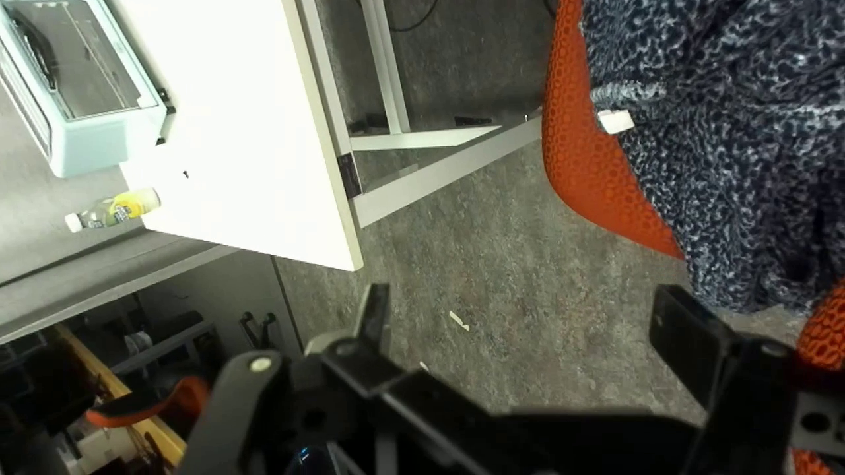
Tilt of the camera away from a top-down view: 49°
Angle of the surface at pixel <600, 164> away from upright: 83°
